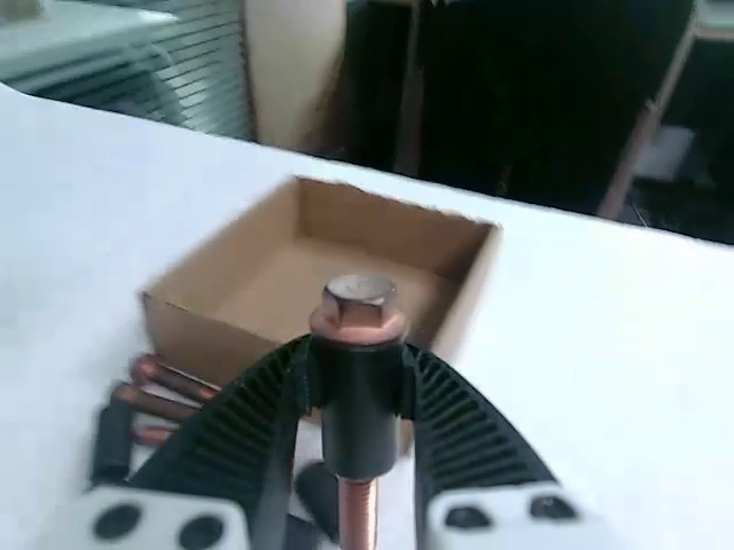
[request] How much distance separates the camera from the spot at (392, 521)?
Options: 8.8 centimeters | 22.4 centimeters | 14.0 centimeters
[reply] 22.4 centimeters
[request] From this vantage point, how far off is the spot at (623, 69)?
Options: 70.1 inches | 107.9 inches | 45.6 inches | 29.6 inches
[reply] 29.6 inches
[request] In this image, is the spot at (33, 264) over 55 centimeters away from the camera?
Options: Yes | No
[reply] No
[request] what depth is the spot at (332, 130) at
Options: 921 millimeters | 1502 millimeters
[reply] 1502 millimeters
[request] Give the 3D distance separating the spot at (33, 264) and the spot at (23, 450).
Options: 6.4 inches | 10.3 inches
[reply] 6.4 inches
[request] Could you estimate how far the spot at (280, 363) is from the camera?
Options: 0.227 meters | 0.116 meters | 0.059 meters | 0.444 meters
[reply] 0.116 meters
